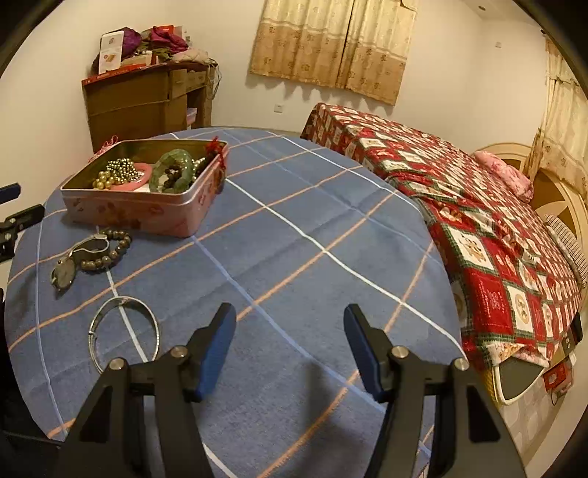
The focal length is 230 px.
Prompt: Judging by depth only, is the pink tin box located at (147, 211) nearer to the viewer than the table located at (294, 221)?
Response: Yep.

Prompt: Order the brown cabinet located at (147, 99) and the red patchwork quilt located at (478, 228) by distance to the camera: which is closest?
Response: The red patchwork quilt sits closer.

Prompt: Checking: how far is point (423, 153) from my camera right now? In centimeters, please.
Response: Around 64.6 cm.

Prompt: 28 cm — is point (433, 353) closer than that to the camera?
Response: Yep.

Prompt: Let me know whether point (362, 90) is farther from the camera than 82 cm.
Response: Yep.

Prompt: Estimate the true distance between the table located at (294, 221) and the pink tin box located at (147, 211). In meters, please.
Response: ~0.157 m

